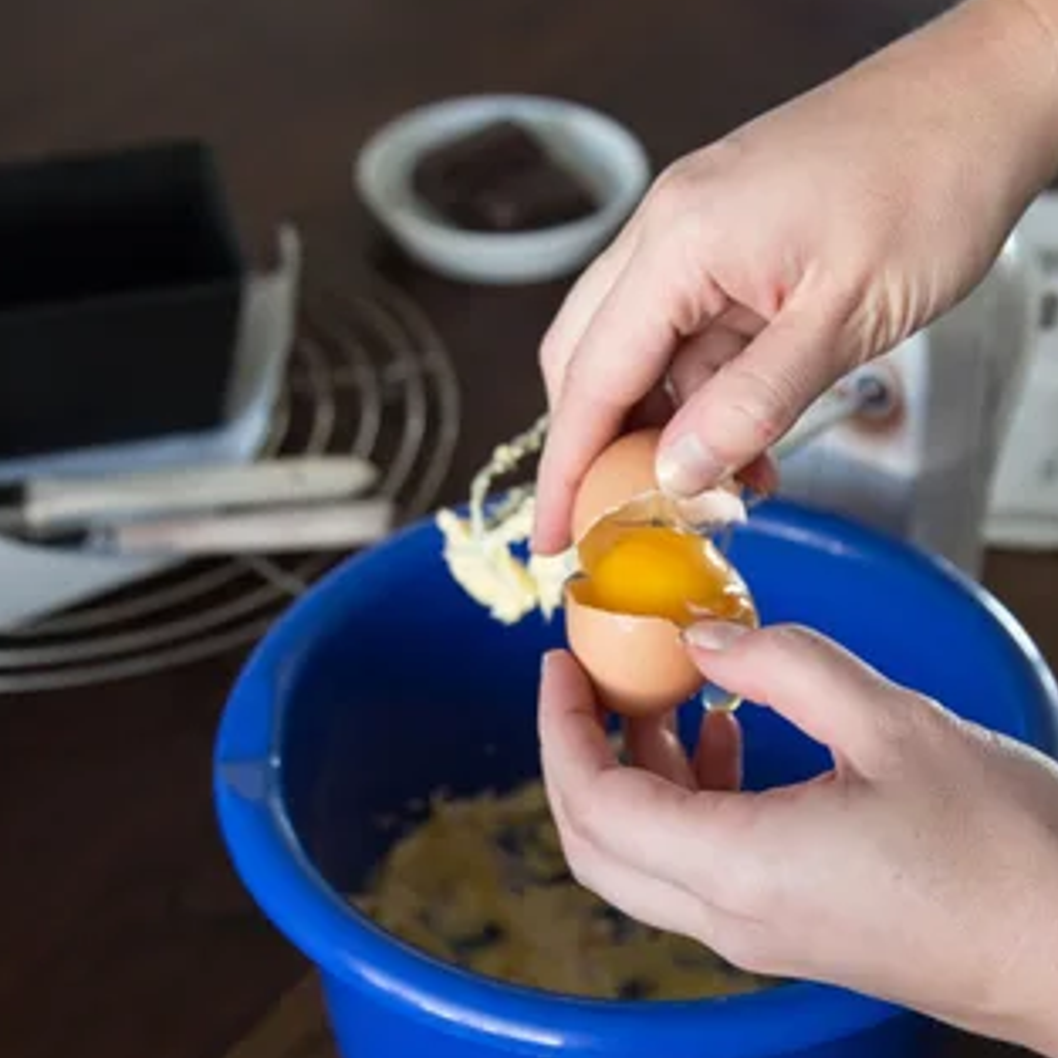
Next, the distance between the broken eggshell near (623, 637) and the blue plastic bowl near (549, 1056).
11.5 centimeters

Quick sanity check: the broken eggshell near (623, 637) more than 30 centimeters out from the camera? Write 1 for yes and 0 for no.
1

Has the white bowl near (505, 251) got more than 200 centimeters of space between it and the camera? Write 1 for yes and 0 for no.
0

